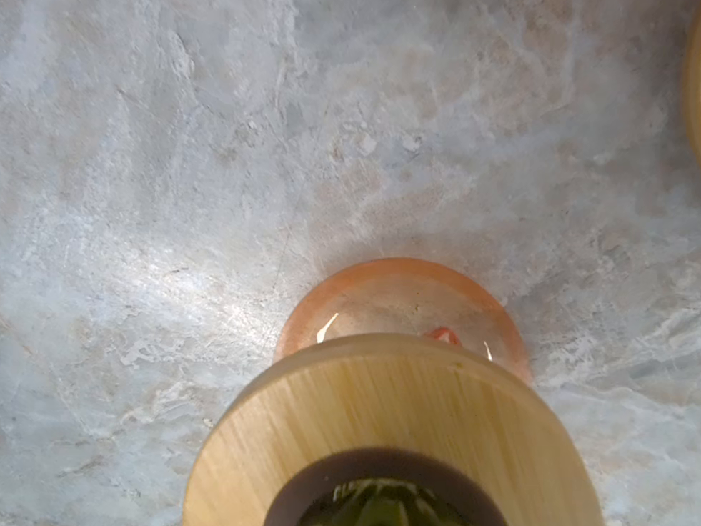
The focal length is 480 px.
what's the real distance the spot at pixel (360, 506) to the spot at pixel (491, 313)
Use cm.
about 11 cm
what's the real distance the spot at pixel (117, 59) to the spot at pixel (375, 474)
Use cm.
about 17 cm
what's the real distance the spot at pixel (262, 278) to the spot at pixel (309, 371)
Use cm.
about 11 cm
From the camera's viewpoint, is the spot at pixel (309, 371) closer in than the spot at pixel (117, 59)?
yes
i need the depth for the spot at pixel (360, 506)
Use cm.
about 10 cm
